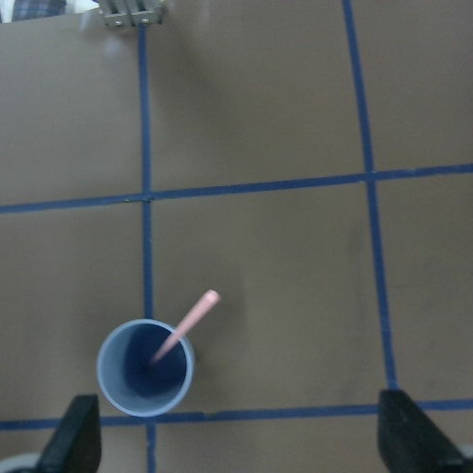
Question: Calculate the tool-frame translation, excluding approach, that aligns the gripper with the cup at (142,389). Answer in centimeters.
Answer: left by 7.2 cm; down by 12.0 cm

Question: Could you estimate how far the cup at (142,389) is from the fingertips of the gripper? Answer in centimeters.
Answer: 31.5 cm

